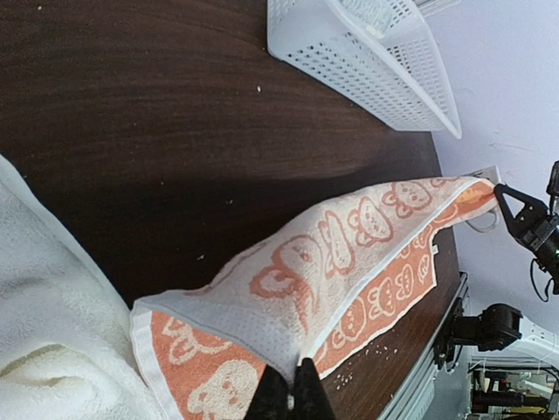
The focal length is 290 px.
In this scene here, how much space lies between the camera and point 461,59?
0.559 meters

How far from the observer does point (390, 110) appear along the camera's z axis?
0.352m

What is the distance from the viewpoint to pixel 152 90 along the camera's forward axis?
0.179 meters

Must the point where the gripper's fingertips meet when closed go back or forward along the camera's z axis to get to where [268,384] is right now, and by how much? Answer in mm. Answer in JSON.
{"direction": "back", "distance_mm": 19}

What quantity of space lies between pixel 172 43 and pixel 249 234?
6.48 inches

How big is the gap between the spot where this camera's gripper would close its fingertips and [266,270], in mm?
54

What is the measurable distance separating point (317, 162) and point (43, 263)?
25.0 centimetres

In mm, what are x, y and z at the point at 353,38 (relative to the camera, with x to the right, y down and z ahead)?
(54, -146, 205)

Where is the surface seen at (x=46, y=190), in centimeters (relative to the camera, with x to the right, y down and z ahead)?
(-13.5, -1.6, 12.7)

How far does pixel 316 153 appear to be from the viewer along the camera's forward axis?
0.294 meters

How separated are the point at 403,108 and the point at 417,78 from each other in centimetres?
15.6

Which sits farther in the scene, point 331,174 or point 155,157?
point 331,174

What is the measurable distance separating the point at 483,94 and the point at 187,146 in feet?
2.259

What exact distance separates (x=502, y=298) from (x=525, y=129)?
0.431 meters

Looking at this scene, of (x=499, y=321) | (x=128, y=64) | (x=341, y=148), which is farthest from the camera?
(x=499, y=321)

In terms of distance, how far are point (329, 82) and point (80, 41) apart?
25.3 centimetres

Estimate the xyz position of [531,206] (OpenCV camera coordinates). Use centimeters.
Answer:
(35.0, -1.8, 32.1)

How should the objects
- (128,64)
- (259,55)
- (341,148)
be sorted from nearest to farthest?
(128,64) < (259,55) < (341,148)

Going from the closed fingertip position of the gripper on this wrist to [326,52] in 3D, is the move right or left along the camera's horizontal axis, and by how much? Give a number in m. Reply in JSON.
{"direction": "right", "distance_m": 0.035}

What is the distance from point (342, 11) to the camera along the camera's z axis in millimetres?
171

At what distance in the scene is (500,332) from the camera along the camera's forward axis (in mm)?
414

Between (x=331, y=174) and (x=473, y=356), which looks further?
(x=473, y=356)

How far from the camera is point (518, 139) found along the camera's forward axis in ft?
1.699

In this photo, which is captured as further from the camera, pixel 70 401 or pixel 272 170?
pixel 272 170

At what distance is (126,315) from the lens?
0.455 feet

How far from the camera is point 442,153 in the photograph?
2.133ft

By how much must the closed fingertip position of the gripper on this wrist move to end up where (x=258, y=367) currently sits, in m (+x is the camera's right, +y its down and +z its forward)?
(-0.022, 0.056, 0.105)
